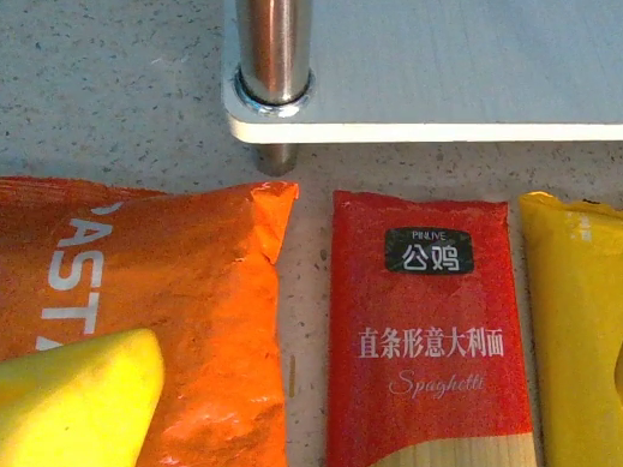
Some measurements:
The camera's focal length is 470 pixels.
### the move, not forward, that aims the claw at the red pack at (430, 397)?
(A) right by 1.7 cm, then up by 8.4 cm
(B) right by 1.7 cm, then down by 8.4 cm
B

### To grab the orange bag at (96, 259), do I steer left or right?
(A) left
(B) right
A

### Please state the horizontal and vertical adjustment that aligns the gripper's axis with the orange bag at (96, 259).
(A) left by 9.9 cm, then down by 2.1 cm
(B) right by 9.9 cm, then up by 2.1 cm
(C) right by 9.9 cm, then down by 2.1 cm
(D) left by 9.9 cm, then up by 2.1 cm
A

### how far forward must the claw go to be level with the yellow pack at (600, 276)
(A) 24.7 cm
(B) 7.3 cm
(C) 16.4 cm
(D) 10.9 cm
D

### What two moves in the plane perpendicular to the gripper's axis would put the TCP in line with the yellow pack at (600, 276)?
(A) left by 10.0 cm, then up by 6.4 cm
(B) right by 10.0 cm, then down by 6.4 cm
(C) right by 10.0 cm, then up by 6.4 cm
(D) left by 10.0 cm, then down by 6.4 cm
B

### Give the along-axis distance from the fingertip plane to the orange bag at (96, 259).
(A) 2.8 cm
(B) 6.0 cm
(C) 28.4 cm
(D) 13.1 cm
B

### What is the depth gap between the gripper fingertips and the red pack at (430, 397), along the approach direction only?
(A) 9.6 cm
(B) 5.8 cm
B

